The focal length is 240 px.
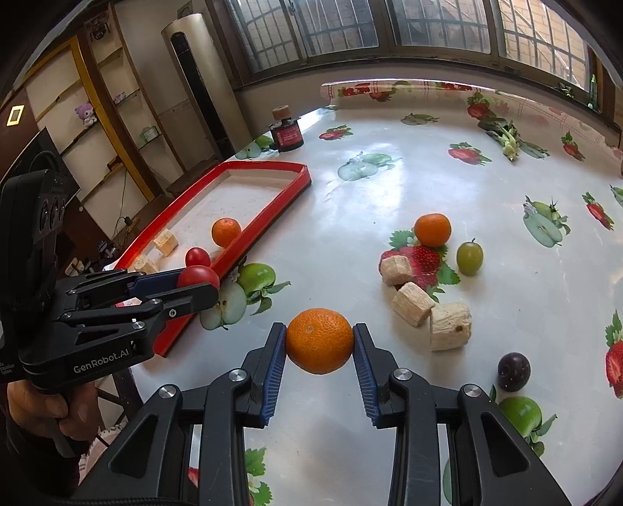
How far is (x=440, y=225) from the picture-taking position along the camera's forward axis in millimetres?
188

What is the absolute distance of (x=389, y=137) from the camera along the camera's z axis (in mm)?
377

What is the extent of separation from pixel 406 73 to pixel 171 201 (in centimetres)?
180.3

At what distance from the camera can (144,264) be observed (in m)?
0.25

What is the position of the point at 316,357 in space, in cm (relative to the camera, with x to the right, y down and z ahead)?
(-0.1, 3.9, 10.1)

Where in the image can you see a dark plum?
(514, 372)

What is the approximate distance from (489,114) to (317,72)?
1314 mm

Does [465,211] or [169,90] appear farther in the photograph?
[169,90]

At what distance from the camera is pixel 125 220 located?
1413mm

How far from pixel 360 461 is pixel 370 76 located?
1.59 m

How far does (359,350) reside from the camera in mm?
94

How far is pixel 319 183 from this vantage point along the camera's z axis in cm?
32.0

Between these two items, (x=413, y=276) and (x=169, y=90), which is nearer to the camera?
(x=413, y=276)

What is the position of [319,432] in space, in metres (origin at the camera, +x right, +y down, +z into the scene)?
(0.001, 0.111, 0.135)

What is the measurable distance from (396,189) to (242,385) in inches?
10.77

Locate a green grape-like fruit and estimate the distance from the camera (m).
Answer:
(469,253), 0.170 m

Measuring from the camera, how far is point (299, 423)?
0.14 meters

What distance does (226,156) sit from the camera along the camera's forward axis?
5.900 ft

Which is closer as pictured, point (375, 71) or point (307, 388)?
point (307, 388)
